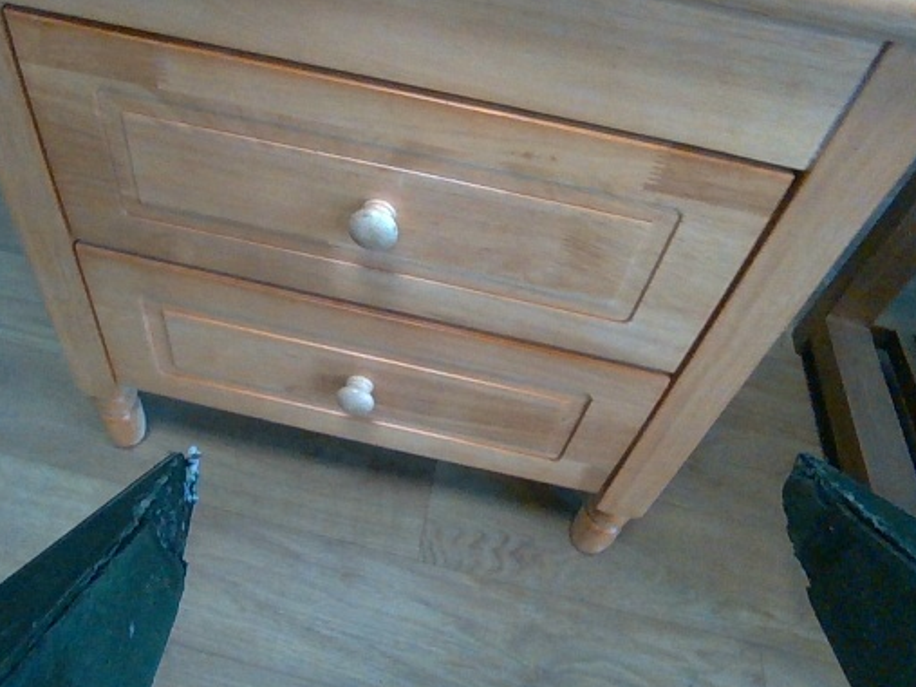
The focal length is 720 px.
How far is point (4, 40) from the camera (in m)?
0.343
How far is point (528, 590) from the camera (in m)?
0.590
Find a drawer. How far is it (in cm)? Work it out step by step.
Location: (196, 337)
Edges: (98, 315), (632, 435)
Apparent span = √((632 - 98)² + (435 - 315)²) = 547 px
Real span ≈ 36.9 cm
Distance = focal length × real span / apparent span = 720 × 36.9 / 547 = 48.6 cm
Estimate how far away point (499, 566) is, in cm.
60.1
